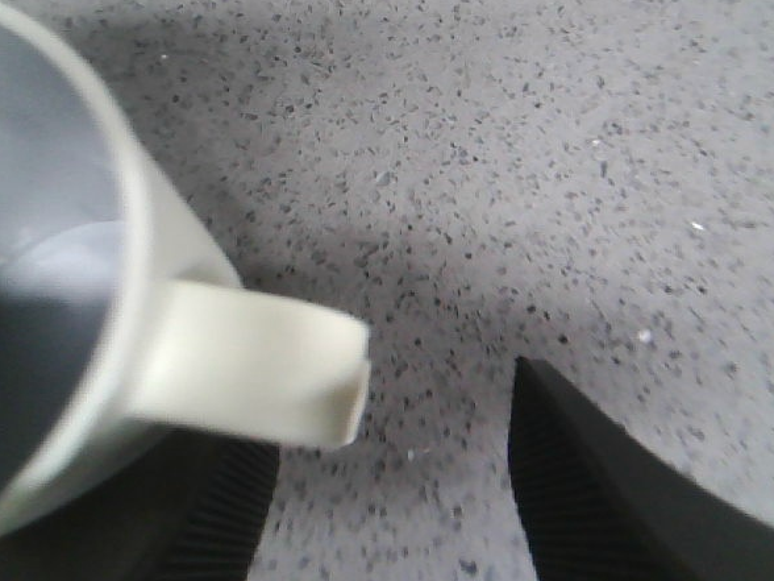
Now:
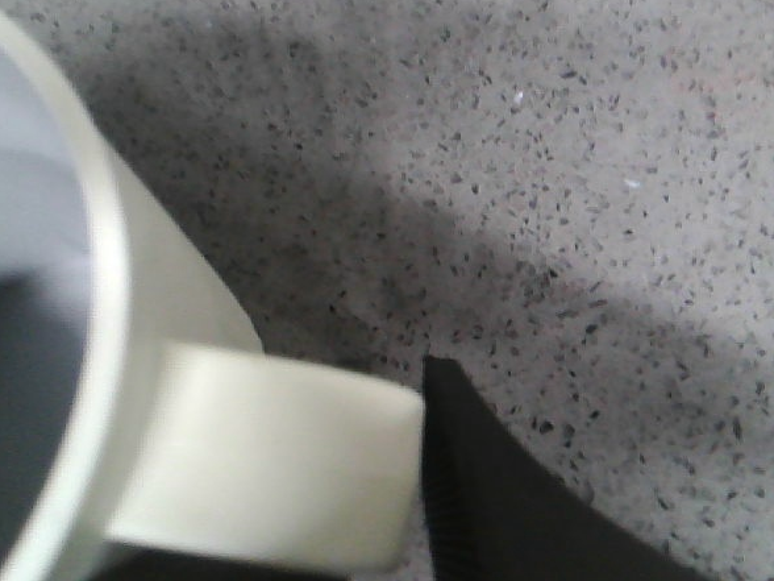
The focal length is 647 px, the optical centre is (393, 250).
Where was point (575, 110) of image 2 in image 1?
out of view
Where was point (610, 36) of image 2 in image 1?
out of view
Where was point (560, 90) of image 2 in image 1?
out of view
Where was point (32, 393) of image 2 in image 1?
out of view
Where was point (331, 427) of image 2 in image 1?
moved
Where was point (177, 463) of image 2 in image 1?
moved
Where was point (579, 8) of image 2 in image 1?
out of view
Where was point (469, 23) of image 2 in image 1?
out of view
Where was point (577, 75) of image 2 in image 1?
out of view
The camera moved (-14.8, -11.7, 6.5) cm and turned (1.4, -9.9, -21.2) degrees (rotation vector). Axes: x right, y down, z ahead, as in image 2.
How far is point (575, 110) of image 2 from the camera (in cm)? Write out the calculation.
In image 1: out of view, so can't triangulate
Depth ≈ 16.8 cm
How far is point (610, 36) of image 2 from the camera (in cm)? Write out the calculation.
In image 1: out of view, so can't triangulate
Depth ≈ 17.3 cm
